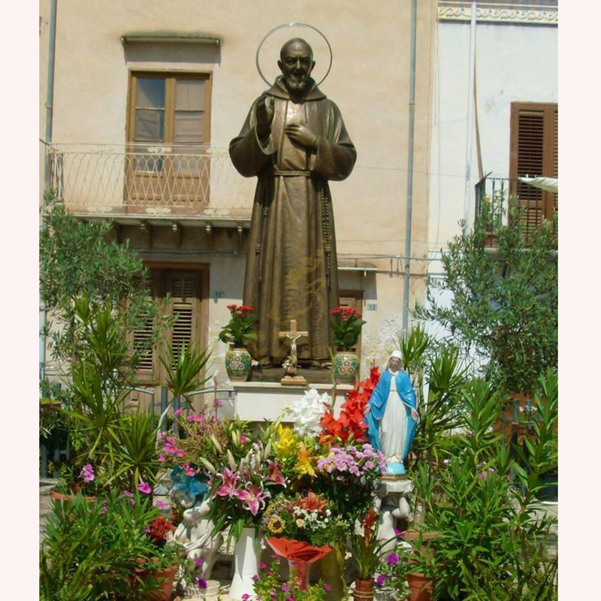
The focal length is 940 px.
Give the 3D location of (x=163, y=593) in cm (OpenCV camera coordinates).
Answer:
(-82, 176, 568)

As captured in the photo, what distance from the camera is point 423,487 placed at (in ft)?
20.1

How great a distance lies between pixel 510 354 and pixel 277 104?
5295 mm

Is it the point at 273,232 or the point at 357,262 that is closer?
the point at 273,232

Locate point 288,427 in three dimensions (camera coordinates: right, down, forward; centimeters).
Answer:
(-9, 92, 686)

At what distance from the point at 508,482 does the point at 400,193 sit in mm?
9554

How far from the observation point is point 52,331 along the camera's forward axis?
42.6 feet

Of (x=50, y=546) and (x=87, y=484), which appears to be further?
(x=87, y=484)

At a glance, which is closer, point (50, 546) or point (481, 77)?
point (50, 546)

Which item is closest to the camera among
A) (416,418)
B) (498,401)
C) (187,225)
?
(416,418)

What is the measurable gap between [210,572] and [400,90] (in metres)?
10.6

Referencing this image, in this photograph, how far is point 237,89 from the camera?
1520 cm

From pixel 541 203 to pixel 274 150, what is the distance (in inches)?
333

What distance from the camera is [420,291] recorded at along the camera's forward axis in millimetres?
15047

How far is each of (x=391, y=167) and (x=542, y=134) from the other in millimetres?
2477

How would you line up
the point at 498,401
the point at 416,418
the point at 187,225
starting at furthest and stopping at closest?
the point at 187,225 > the point at 498,401 > the point at 416,418

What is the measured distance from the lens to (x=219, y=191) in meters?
15.2

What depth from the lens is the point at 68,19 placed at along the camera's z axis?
15.3 metres

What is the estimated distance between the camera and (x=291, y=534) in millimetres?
5770

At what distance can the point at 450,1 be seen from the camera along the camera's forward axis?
49.7ft

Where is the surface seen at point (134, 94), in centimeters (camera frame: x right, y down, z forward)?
(-271, -335, 1536)

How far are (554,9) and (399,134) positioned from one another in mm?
3239

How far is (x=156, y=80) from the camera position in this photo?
50.5 ft
